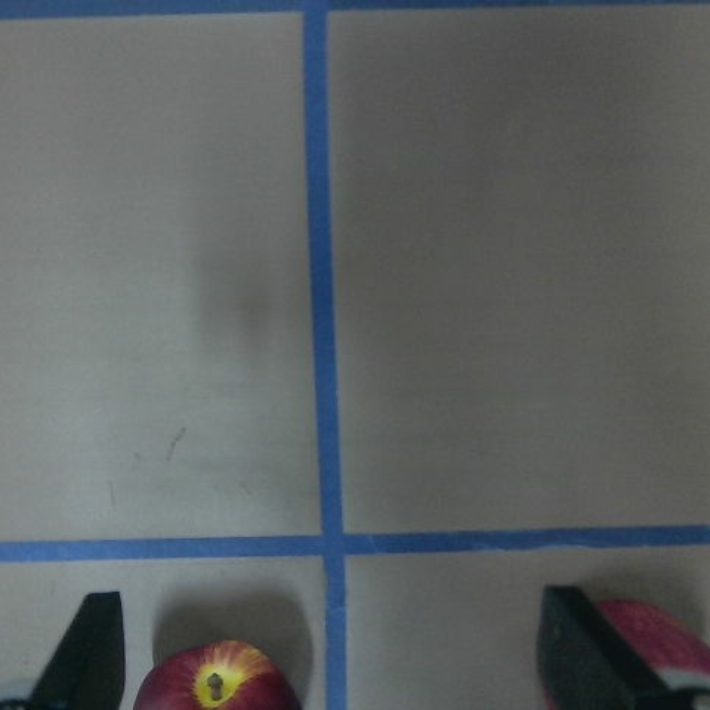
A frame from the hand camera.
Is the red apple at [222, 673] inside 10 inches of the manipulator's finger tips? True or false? true
